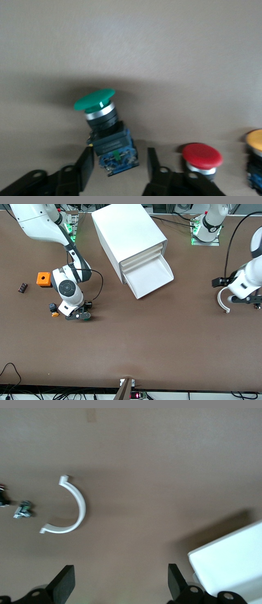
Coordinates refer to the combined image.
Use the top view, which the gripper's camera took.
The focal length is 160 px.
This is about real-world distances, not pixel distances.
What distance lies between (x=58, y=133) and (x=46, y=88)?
0.05m

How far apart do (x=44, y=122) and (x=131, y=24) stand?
13.3 cm

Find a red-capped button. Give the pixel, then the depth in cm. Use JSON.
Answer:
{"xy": [202, 157], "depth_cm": 16.5}

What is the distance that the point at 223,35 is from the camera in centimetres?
16.7

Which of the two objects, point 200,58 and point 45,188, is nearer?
point 45,188

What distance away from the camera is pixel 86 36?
0.15m

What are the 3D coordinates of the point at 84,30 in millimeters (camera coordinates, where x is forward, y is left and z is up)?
(153, 46, 66)

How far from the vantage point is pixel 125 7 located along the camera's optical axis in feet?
0.50

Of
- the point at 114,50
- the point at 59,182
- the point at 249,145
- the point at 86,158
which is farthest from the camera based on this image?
the point at 249,145

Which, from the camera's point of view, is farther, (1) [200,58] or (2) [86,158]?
(1) [200,58]

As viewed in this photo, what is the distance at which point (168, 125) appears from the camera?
0.18m

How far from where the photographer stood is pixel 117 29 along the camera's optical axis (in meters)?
0.16

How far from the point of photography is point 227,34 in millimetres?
168

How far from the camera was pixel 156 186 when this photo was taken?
3.58 inches

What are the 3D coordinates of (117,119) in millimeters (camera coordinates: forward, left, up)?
(154, 14, -20)

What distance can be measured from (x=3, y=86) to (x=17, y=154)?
0.07 metres

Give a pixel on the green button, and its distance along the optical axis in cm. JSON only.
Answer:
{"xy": [100, 122], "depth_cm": 14.5}

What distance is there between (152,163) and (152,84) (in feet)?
0.26

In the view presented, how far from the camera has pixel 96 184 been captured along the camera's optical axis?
0.595ft
